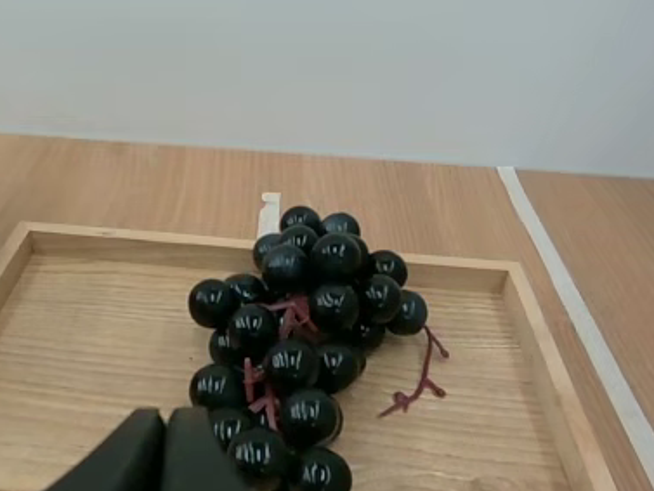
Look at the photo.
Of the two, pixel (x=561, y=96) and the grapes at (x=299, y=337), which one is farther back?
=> pixel (x=561, y=96)
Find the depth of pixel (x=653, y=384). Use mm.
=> ~326 millimeters
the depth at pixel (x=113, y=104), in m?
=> ~0.456 meters
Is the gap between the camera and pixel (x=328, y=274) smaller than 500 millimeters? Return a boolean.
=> true
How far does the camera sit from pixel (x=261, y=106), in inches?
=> ~18.1 inches
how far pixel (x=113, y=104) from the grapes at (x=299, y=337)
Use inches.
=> ~10.3 inches
